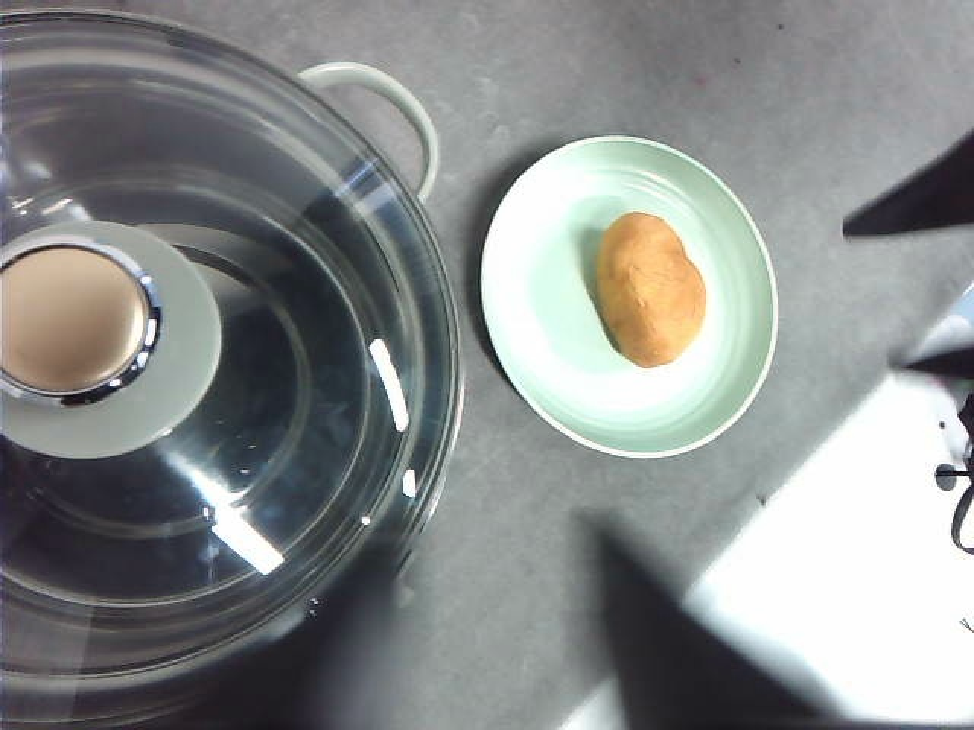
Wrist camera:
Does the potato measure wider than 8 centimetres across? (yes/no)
no

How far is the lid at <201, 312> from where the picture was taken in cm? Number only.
21

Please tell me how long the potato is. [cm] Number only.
9

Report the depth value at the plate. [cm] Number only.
44

